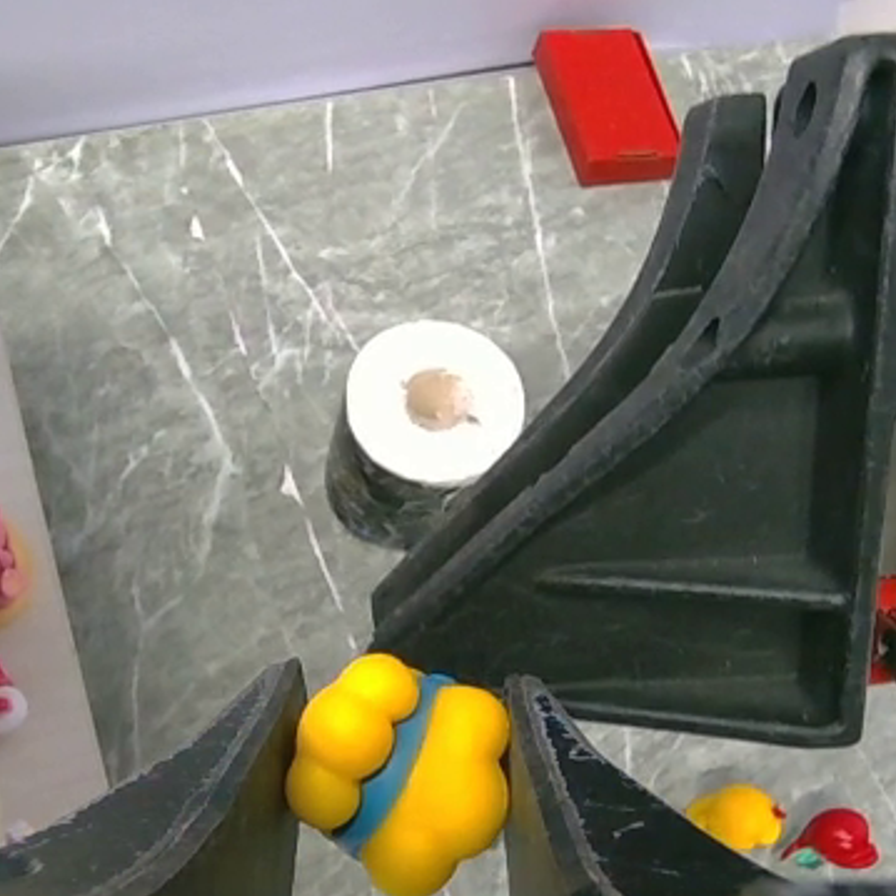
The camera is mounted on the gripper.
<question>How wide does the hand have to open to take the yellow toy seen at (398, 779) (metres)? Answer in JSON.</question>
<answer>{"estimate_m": 0.029}</answer>
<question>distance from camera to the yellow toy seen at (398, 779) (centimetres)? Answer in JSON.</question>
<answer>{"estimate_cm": 12.4}</answer>
